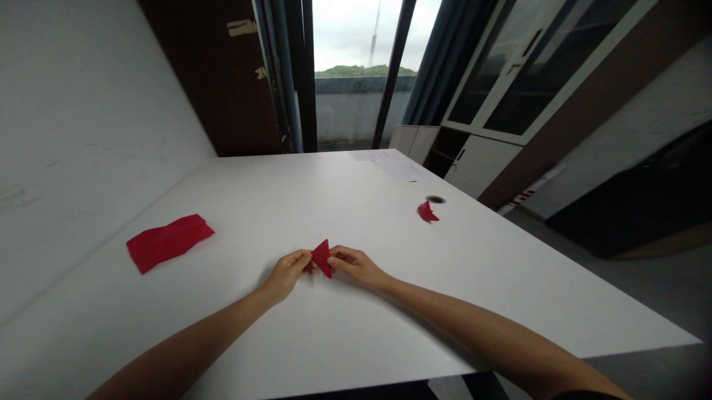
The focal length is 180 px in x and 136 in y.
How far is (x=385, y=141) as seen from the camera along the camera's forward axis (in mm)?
2316

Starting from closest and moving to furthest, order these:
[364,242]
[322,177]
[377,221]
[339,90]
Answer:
[364,242], [377,221], [322,177], [339,90]

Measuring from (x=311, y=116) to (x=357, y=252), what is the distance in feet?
6.566

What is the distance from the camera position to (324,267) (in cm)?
34.0

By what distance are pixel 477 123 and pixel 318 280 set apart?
1.887 m

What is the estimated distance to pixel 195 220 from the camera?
48.4 cm

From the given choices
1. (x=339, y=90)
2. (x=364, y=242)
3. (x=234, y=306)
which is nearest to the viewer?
(x=234, y=306)

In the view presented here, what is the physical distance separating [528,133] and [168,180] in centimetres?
202.5

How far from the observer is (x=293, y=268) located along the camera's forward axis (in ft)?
1.090

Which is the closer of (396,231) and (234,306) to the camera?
(234,306)

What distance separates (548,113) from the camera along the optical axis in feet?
4.184

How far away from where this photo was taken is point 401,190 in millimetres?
776

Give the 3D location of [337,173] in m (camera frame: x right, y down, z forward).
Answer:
(-0.096, -0.174, 0.900)

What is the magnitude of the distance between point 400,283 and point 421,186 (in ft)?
1.853

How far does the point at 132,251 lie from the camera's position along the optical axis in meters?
0.374

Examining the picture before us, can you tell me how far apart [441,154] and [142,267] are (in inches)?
89.76

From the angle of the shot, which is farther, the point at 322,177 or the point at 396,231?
the point at 322,177

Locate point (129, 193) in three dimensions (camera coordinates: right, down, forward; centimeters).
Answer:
(-78.9, -3.0, 48.8)

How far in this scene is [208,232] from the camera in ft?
1.475

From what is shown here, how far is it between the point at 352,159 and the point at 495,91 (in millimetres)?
1255

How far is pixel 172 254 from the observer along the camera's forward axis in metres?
0.391

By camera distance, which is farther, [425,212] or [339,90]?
[339,90]

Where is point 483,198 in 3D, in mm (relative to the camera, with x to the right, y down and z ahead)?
(994, -14, 1686)
